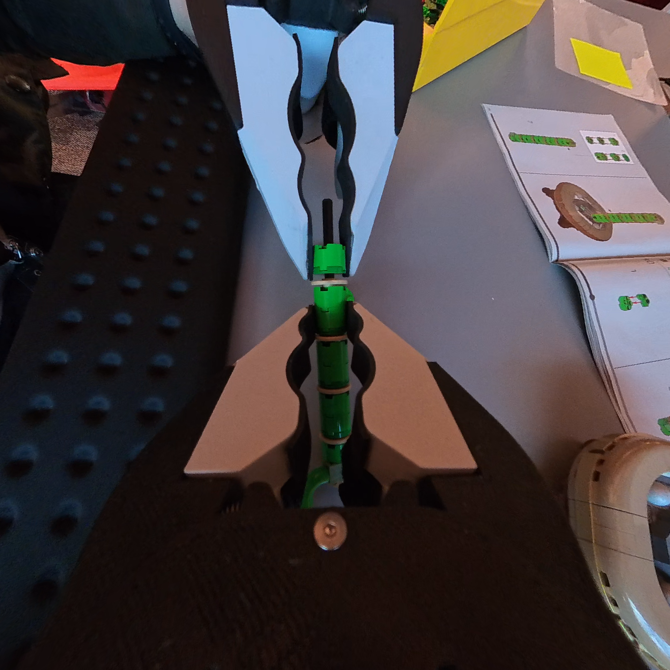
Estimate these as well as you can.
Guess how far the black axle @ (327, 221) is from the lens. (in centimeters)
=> In camera coordinates, the black axle @ (327, 221) has a depth of 13.6 centimeters.
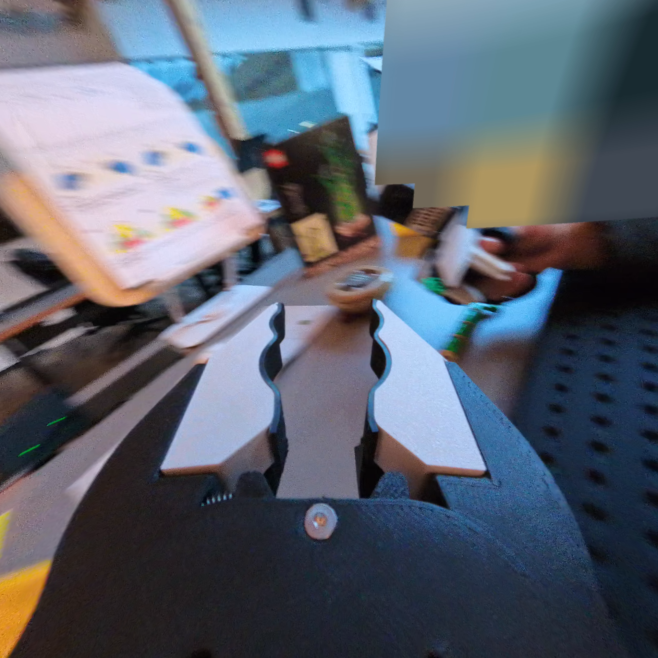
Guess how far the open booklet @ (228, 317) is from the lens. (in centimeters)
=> In camera coordinates, the open booklet @ (228, 317) has a depth of 59.1 centimeters.
